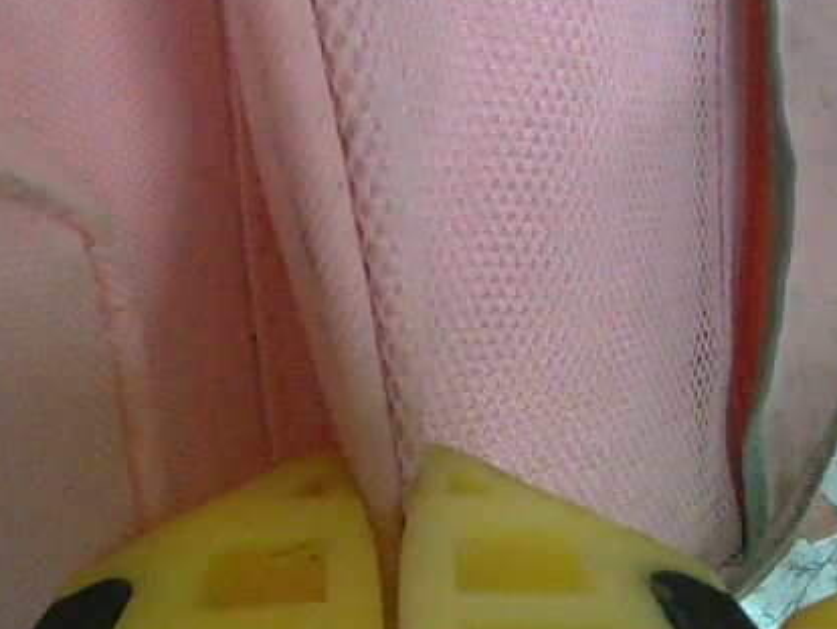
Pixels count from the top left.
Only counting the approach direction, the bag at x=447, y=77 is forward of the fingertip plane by 13 mm.
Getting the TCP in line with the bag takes 6 mm right and 47 mm up.
